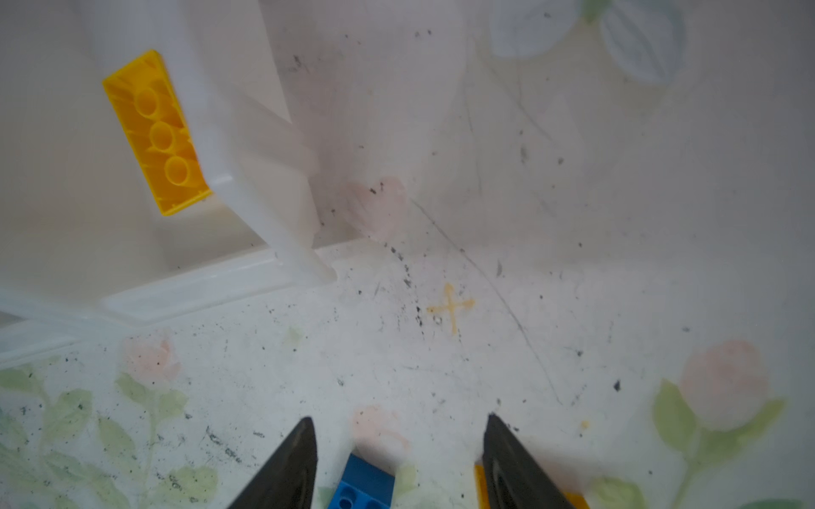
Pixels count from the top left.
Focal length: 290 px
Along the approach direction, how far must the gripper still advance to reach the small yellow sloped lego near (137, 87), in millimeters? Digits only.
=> 84
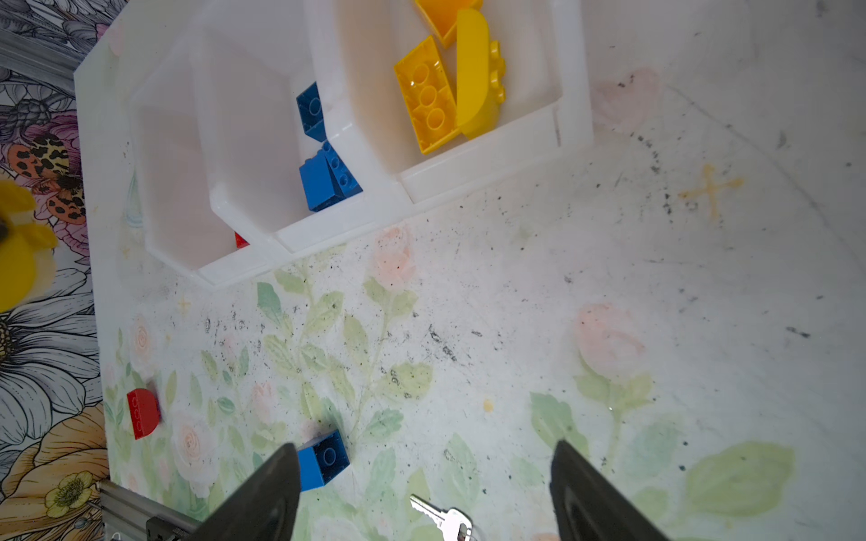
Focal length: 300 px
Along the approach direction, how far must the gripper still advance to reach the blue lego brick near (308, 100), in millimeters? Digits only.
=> 230
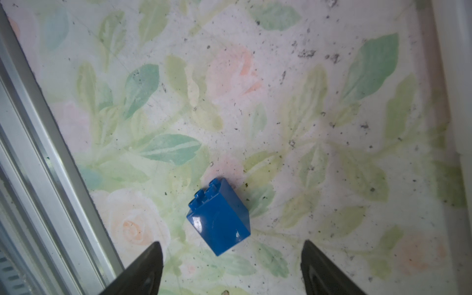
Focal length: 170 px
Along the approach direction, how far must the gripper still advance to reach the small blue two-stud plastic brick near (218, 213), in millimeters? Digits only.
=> 25
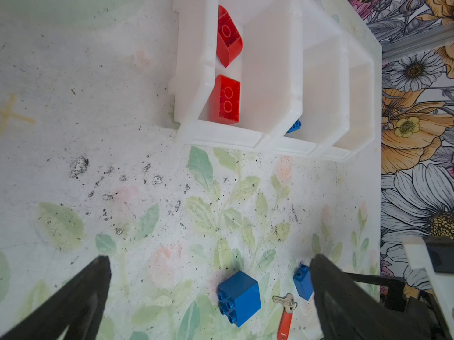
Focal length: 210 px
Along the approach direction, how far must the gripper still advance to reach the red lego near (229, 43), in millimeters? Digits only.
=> 225
